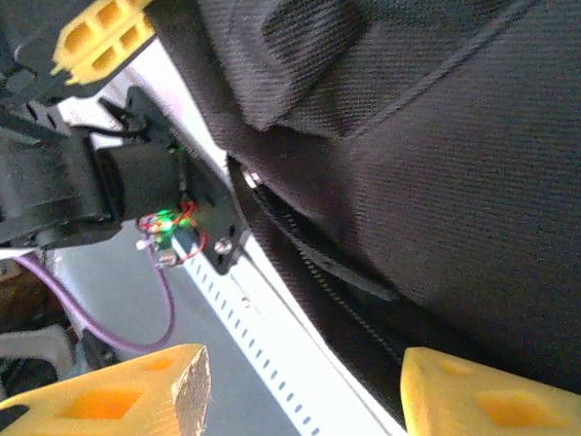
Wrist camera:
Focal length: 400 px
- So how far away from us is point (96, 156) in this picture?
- 30.0cm
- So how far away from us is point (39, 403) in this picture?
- 6.5cm
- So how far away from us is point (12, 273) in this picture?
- 254.3cm
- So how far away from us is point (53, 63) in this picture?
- 11.6cm
